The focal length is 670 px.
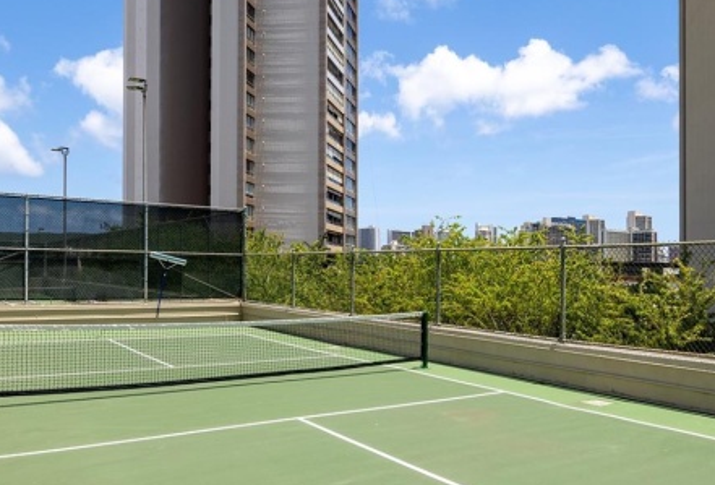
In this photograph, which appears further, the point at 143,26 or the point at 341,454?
the point at 143,26

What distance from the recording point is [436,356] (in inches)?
498

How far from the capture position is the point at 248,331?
18.6 m

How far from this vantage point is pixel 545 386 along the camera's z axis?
1018 centimetres

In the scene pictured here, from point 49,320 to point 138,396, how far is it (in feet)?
31.9

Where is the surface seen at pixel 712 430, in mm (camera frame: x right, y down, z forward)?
(4105, 2171, 7460)

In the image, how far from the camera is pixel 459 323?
1345 centimetres

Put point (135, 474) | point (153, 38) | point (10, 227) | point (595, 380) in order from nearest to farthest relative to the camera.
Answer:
point (135, 474)
point (595, 380)
point (10, 227)
point (153, 38)

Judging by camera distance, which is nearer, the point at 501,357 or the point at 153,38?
the point at 501,357

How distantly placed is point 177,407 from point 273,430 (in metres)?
1.86

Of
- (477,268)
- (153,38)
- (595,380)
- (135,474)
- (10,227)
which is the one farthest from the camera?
(153,38)

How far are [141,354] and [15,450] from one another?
7.08 m

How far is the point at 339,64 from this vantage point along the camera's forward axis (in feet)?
263

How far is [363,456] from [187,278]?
14555 mm

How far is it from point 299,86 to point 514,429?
221 feet

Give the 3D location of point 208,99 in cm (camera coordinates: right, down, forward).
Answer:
(-1524, -1475, 7076)

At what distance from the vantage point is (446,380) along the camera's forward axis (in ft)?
35.2

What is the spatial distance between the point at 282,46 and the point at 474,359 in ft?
214

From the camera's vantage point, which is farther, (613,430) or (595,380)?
(595,380)

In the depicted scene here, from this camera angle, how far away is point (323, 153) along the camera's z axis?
70849mm

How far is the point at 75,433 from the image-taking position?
750cm

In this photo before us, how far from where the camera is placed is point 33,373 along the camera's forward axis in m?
11.5

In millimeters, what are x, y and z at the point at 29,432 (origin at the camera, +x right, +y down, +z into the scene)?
(-3567, 2083, 7595)
